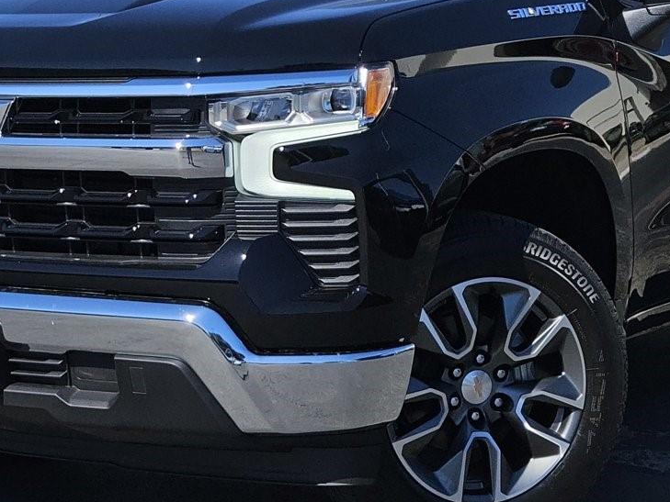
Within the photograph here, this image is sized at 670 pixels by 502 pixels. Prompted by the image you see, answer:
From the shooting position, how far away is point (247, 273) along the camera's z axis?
403cm

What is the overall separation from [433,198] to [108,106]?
0.81 metres

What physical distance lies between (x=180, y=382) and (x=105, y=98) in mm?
697

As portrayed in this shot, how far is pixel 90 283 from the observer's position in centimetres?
413

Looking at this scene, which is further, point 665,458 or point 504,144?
point 665,458

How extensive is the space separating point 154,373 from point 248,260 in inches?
13.4

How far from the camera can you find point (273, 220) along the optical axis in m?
4.06

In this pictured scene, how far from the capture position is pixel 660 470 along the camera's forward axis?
5.37 meters

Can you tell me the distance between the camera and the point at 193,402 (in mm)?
4054

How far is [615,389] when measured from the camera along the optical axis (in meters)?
4.75

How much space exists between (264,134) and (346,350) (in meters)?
0.55

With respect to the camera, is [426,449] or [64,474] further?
[64,474]

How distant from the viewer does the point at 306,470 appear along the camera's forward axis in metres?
4.19

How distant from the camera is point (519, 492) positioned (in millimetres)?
4604

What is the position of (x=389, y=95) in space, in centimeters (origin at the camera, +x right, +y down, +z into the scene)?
(13, -37, 416)

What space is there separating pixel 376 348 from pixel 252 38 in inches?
31.4

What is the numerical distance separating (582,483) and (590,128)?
3.19 feet

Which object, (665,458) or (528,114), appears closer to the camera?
(528,114)

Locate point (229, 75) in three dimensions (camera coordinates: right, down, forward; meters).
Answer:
(-0.25, -0.41, 4.07)

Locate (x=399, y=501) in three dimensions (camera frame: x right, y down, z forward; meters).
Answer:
(0.16, 0.63, 4.37)

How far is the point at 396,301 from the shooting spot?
4.16 meters
